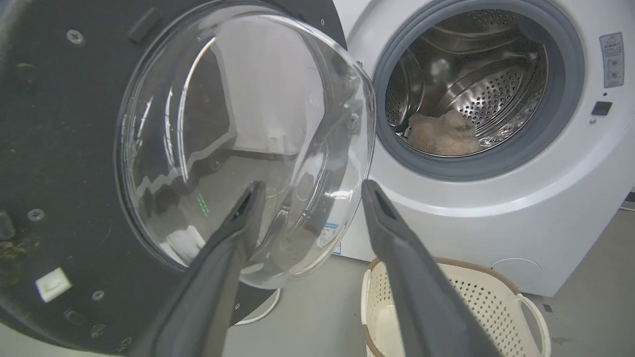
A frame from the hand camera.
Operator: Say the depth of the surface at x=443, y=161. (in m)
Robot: 0.541m
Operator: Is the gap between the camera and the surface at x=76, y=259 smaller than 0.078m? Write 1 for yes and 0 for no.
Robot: 0
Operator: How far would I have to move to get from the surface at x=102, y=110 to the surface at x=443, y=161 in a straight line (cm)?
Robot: 57.6cm
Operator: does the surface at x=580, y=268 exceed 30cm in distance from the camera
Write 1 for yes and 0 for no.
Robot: 1
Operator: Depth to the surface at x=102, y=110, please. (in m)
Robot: 0.159m
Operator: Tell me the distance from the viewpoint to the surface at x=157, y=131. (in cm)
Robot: 18.2cm
